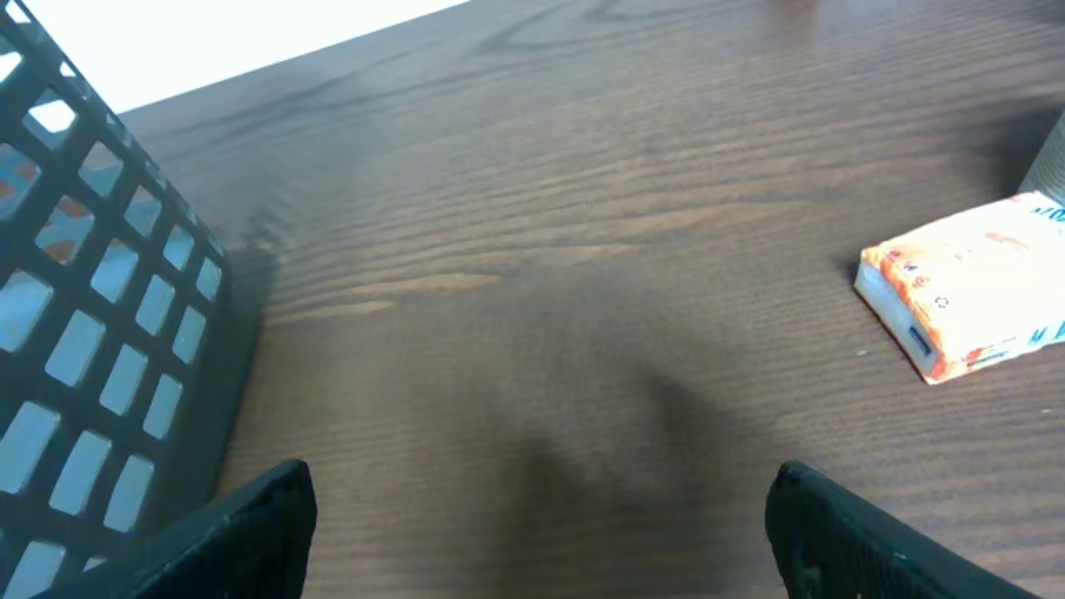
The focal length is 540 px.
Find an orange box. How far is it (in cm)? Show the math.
Position in the image: (959, 283)
Edge pixels: (949, 216), (998, 361)
Apparent size = sqrt((998 - 949)**2 + (361 - 216)**2) = 153 px
Real size ~ 5.8 cm
Depth = focal length * real size / apparent size = 540 * 5.8 / 153 = 20.5 cm
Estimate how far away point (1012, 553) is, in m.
0.17
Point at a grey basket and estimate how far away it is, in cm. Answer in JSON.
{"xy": [127, 323], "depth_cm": 21.0}
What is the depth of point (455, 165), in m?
0.36
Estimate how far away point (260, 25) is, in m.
0.52
